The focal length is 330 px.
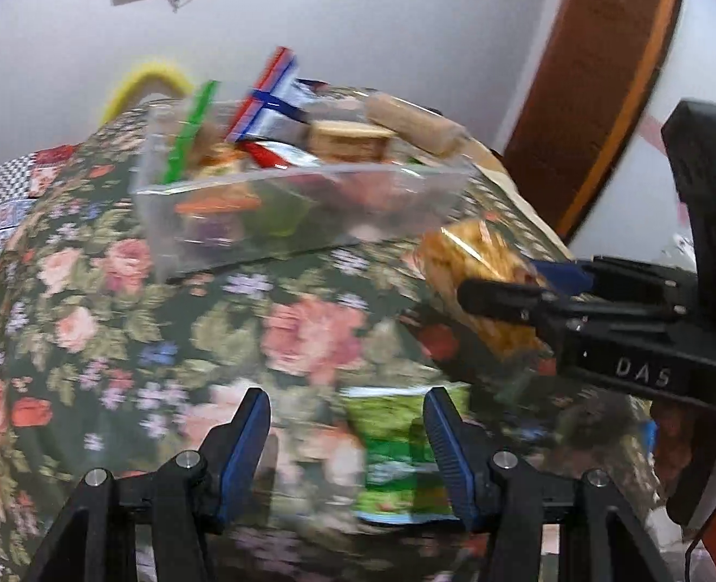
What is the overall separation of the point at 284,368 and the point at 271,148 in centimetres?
16.9

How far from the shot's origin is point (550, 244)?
32.8 cm

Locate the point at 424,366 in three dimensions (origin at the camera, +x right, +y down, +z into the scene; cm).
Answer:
(4.0, 4.5, 19.2)

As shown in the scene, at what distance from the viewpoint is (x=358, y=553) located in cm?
11.0

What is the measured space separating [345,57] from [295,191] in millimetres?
1479

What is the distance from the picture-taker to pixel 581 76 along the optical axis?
131.1cm

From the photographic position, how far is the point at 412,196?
9.83 inches

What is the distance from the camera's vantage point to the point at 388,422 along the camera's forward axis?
0.138 metres

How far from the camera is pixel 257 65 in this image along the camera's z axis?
1132 millimetres

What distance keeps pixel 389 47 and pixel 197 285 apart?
1633 mm

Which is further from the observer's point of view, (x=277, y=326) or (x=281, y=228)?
(x=281, y=228)

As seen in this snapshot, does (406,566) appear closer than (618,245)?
Yes

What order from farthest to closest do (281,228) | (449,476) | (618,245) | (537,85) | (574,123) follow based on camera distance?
(537,85), (574,123), (618,245), (281,228), (449,476)

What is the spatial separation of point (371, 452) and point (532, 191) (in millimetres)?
2223

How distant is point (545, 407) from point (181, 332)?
22.6cm

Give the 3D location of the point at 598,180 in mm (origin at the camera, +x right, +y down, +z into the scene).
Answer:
(912, -431, 971)

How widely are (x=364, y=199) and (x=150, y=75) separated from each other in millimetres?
1340

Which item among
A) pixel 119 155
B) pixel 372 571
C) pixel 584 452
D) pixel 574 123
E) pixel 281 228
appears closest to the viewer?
pixel 372 571

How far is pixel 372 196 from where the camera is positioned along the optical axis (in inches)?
9.15

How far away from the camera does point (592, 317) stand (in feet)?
0.322

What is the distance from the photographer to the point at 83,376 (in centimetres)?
14.5

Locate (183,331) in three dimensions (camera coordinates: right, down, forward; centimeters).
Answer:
(-10.5, 2.4, 18.0)

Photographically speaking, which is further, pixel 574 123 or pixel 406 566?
pixel 574 123
